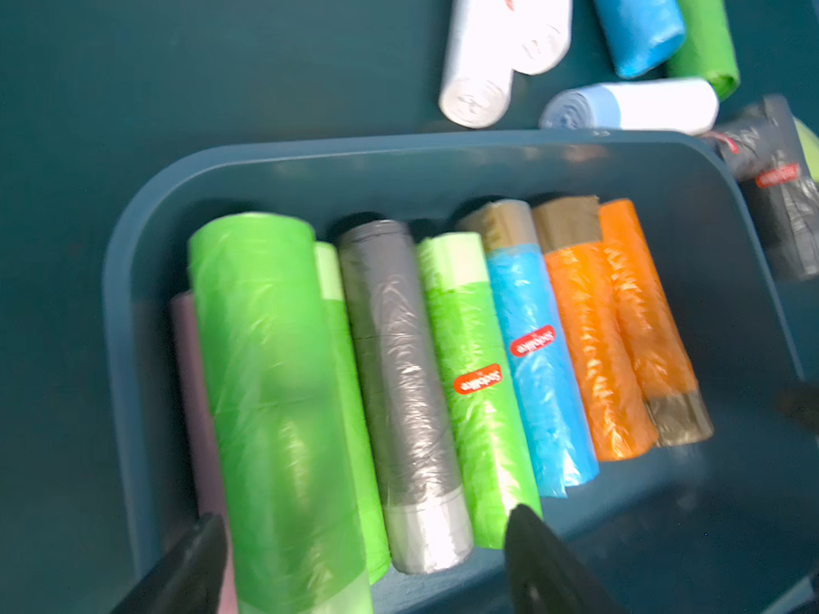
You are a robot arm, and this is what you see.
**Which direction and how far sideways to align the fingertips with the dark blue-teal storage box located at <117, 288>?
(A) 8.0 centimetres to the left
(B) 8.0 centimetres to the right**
(A)

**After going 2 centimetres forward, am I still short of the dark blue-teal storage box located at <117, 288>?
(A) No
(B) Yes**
(B)

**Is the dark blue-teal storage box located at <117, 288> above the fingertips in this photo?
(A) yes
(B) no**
(A)

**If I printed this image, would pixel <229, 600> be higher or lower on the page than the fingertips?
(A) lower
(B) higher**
(A)

